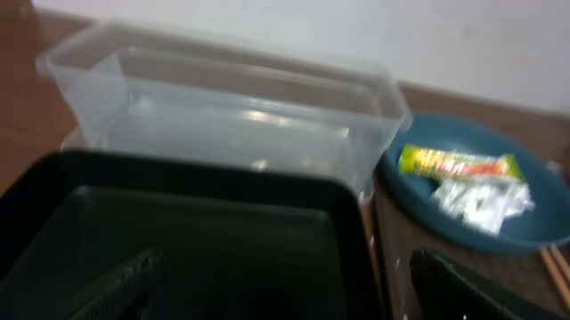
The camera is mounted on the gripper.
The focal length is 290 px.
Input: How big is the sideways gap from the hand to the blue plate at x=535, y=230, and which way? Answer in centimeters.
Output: With respect to the gripper tips, the lateral displacement of the blue plate at x=535, y=230 is 25.0 centimeters to the right.
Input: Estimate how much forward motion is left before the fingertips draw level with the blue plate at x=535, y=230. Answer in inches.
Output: Counting only the direction the gripper points, the blue plate at x=535, y=230 is ahead of the jaw tips by 6.2 inches.
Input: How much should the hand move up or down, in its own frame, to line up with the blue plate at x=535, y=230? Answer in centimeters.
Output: In gripper coordinates, the vertical correction needed to align with the blue plate at x=535, y=230 is 11.8 centimeters down.
